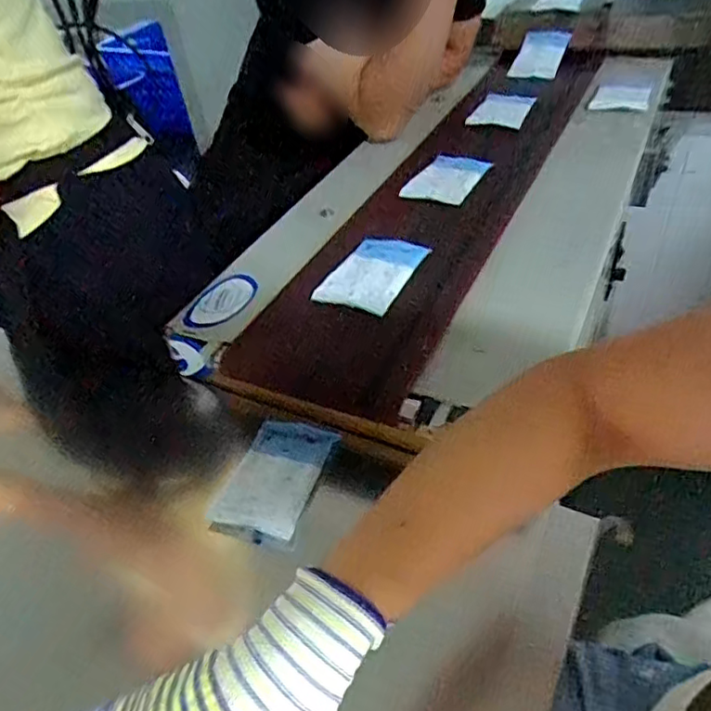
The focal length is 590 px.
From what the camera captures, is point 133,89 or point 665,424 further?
point 133,89

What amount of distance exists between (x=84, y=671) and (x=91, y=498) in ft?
1.172

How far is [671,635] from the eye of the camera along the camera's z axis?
60.7 centimetres

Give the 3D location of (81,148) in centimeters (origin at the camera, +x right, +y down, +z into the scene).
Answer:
(-26.7, -20.2, 57.7)

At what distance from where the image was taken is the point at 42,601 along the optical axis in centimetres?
95.9

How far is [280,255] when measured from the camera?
1262 millimetres

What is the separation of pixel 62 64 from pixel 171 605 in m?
0.754

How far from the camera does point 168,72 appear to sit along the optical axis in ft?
5.113

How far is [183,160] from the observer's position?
175.6 centimetres

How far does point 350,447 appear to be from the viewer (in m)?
0.631

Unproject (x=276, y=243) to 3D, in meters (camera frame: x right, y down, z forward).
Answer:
(-0.164, -0.232, 1.229)

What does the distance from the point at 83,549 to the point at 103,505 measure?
0.337ft

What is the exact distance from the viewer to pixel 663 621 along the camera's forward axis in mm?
620

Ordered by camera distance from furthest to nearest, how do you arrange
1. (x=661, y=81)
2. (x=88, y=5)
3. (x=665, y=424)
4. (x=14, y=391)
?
(x=661, y=81), (x=14, y=391), (x=88, y=5), (x=665, y=424)

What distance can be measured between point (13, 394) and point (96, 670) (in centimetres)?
48.8

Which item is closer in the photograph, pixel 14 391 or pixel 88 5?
pixel 88 5

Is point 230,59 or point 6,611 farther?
point 230,59

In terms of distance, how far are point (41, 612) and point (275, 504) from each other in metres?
0.668

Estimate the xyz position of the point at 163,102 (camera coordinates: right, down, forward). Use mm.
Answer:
(-526, -695, 1628)

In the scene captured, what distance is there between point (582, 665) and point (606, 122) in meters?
0.891

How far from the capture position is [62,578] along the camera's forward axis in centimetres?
95.2

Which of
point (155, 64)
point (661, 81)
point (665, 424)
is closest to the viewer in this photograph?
point (665, 424)

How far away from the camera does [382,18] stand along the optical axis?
2.350ft
